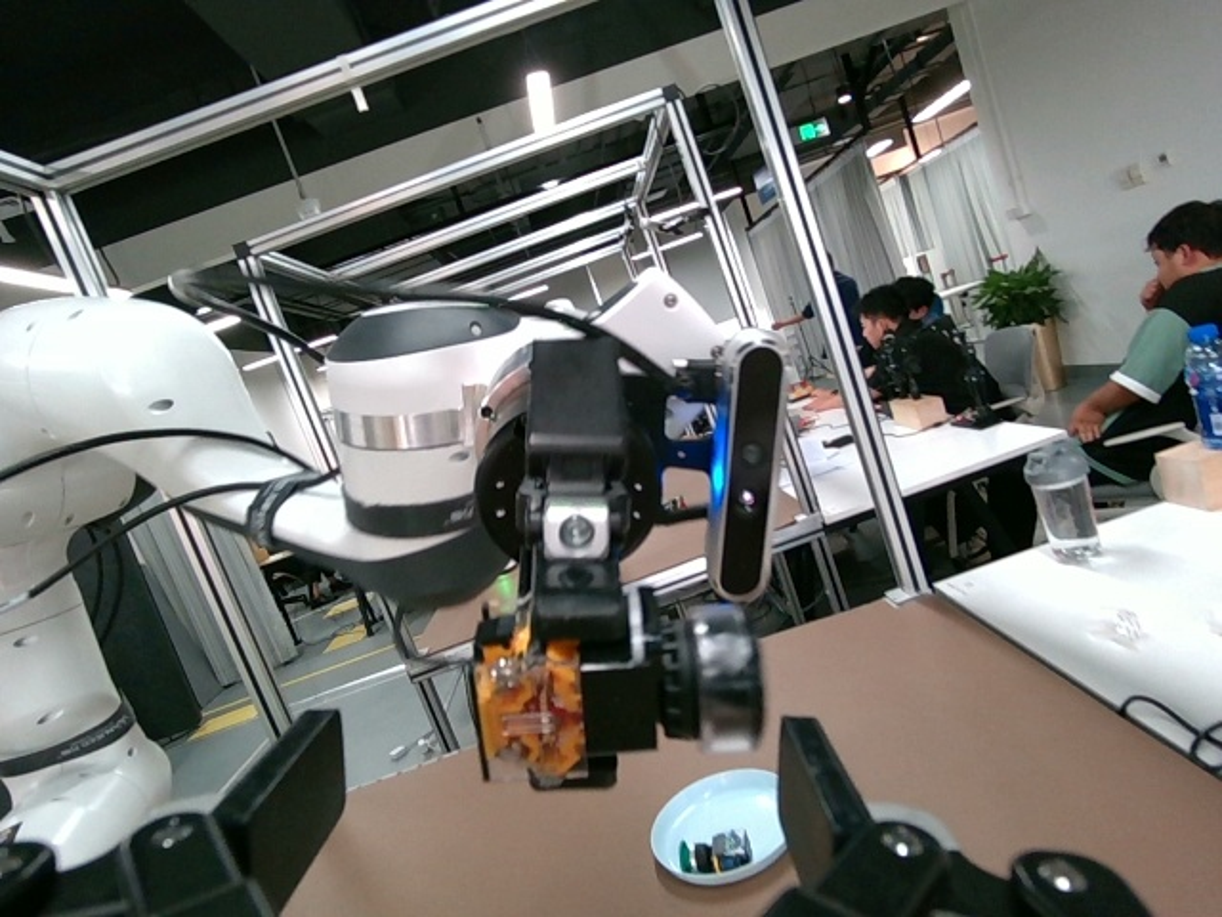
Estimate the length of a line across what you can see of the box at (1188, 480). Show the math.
True size ≈ 10.9 cm
Edge pixels: (1188, 444), (1188, 505)
Apparent size = 505 - 444 = 61 px
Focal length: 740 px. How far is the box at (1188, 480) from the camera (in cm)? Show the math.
Distance = focal length · true size / apparent size = 740 · 10.9 / 61 = 132.2 cm
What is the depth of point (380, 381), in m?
0.35
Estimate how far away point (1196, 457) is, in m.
1.27
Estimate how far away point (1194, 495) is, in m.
1.29
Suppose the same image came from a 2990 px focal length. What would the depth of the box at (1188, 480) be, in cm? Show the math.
Distance = focal length · true size / apparent size = 2990 · 10.9 / 61 = 534.3 cm
